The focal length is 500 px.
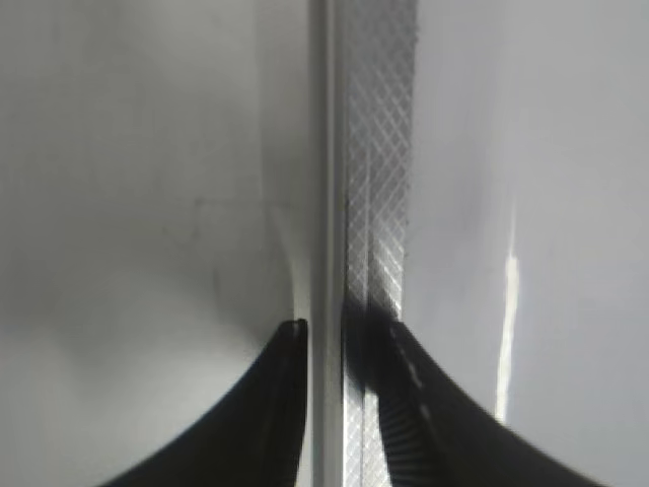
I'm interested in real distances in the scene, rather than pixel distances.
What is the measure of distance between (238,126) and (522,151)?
7.4cm

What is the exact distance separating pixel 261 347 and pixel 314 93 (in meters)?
0.064

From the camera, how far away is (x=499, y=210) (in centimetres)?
13.6

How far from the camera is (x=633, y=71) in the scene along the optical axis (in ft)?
0.442

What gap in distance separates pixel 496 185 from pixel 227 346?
0.267 ft

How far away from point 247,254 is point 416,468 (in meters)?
0.063

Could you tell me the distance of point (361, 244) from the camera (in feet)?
0.397

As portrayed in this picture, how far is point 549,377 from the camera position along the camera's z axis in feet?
0.510

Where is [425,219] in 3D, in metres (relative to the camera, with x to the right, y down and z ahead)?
(0.026, -0.002, 0.130)

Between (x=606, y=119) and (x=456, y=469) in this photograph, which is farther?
(x=606, y=119)

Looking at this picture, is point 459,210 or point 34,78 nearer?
point 34,78

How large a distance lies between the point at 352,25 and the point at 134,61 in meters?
0.047

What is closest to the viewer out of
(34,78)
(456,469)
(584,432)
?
(456,469)

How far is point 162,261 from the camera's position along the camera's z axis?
116 mm

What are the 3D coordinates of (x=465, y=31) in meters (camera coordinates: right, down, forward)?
(0.033, -0.046, 0.119)

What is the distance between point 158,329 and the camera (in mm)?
120

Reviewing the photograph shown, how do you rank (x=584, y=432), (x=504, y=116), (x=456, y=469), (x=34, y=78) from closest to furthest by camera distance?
(x=456, y=469)
(x=34, y=78)
(x=504, y=116)
(x=584, y=432)

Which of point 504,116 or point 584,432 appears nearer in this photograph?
point 504,116

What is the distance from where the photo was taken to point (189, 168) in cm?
11.2

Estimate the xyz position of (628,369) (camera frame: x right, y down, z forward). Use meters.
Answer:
(0.099, 0.047, 0.164)

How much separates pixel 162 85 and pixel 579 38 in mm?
103

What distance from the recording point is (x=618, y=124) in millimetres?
138

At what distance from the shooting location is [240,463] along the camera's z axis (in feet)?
0.215
